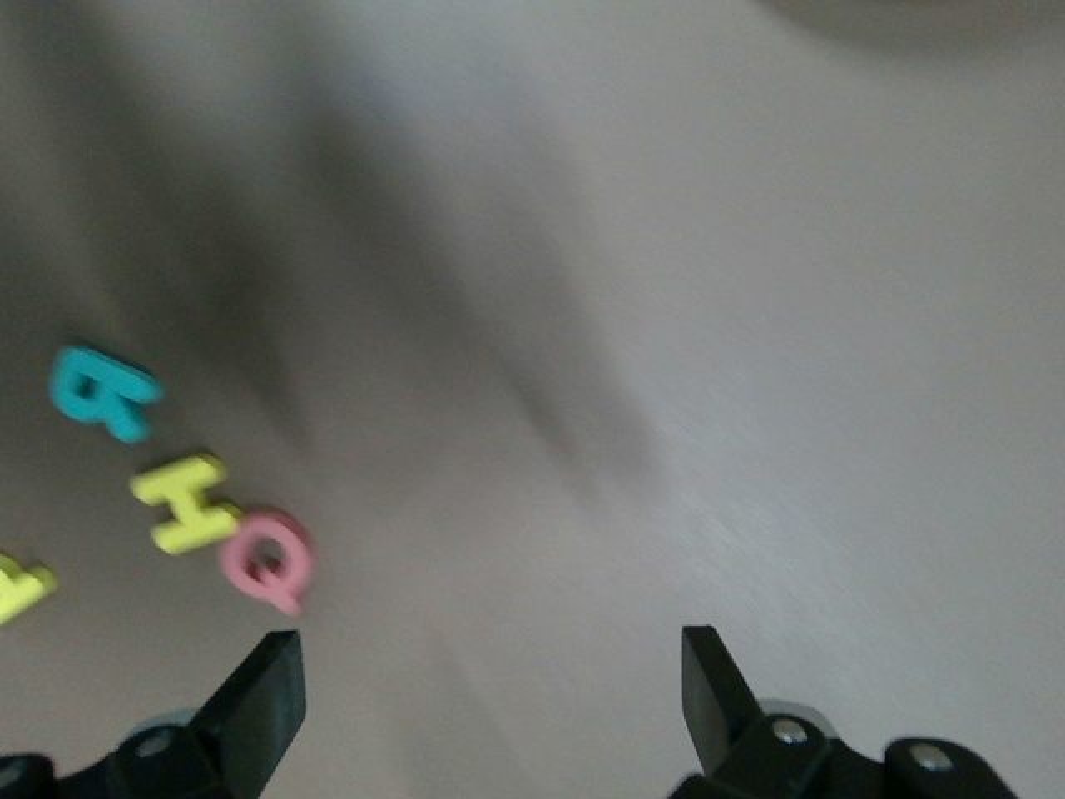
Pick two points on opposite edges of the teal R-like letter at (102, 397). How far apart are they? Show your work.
True span ≈ 2.6 cm
Edge pixels: (91, 423), (119, 361)
Span in pixels = √((119 - 91)² + (423 - 361)²) = 68 px
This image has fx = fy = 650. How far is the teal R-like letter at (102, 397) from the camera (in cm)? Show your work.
Distance from the camera = focal length × true span / span in pixels = 650 × 2.6 / 68 = 24.9 cm
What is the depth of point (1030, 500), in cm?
23.5
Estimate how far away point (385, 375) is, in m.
0.238
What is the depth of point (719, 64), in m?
0.220
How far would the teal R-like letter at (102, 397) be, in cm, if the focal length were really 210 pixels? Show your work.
Distance from the camera = focal length × true span / span in pixels = 210 × 2.6 / 68 = 8.0 cm
